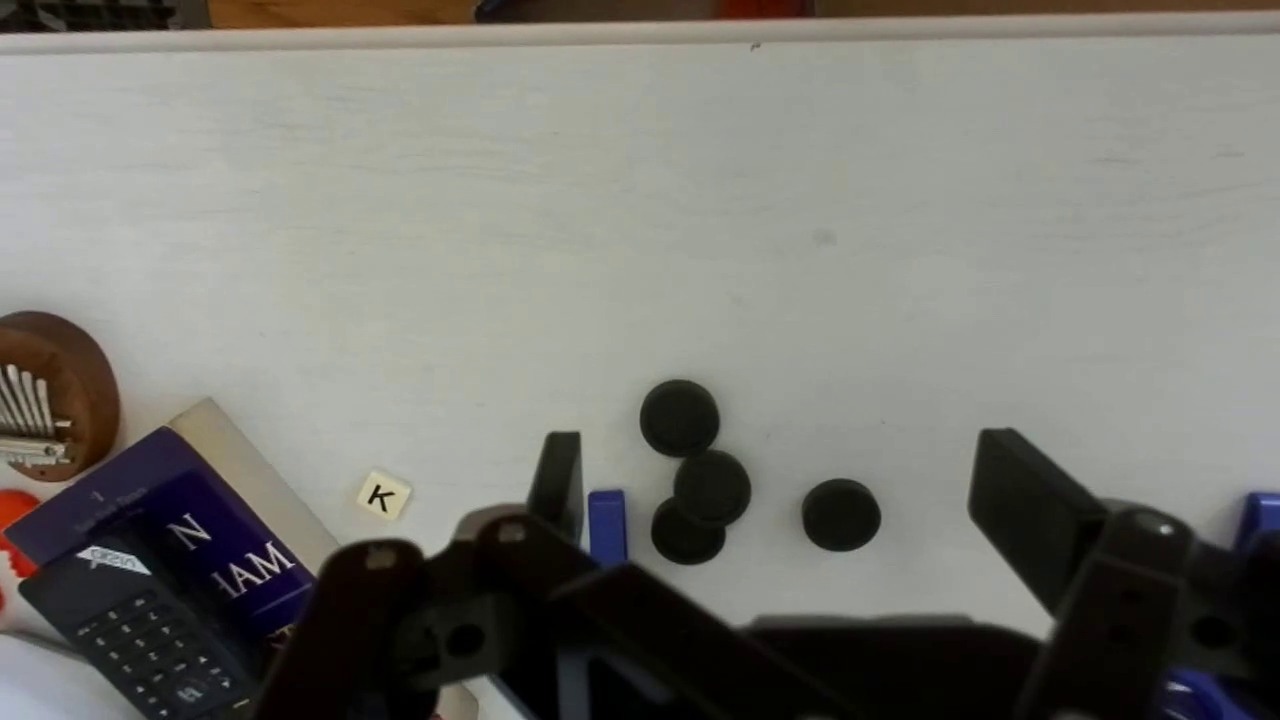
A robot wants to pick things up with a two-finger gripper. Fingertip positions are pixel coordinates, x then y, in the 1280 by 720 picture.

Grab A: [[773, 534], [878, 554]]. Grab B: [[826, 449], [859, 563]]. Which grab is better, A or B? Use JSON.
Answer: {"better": "B", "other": "slips"}

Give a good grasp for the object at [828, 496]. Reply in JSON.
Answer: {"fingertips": [[776, 524], [901, 492]]}

